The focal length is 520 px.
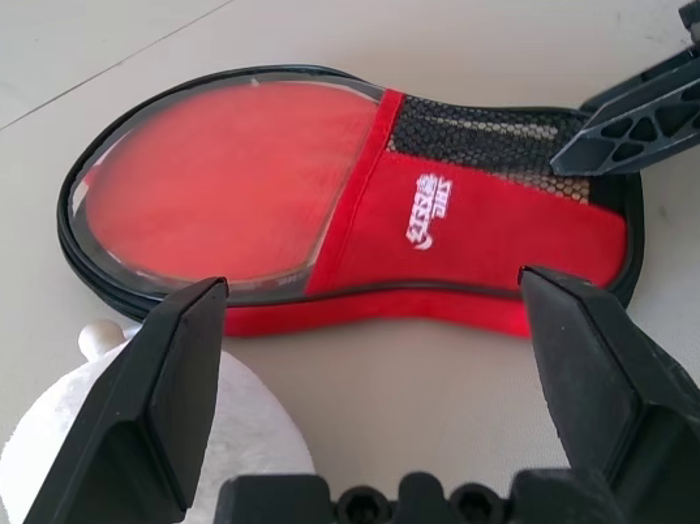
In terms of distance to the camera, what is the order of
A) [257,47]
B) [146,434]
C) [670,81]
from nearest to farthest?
[146,434]
[670,81]
[257,47]

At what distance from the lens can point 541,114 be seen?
265 mm

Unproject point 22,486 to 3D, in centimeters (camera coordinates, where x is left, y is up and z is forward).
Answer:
(8.4, -5.8, 12.7)

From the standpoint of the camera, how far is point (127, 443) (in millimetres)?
75

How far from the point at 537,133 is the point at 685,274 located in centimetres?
9.3

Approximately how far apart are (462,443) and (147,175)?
0.201 m

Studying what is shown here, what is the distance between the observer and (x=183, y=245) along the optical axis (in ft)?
0.768

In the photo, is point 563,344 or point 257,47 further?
point 257,47

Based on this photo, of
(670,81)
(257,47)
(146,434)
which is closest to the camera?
(146,434)

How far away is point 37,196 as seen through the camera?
0.299 m

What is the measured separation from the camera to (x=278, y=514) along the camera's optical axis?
0.199 ft

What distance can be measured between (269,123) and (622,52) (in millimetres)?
236

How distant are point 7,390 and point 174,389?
171 millimetres

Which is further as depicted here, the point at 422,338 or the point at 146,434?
the point at 422,338

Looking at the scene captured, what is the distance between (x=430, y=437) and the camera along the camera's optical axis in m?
0.183

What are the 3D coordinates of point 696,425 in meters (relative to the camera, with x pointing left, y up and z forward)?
(-0.045, -0.021, 0.067)

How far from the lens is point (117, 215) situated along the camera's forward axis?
0.250 m

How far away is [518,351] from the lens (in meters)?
0.204

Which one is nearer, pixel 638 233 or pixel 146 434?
pixel 146 434

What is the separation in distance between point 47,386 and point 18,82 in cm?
30.6

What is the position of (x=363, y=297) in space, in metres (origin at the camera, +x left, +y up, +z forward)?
(-0.005, -0.015, 0.207)

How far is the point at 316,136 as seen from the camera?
275 mm

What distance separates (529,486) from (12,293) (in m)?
0.264
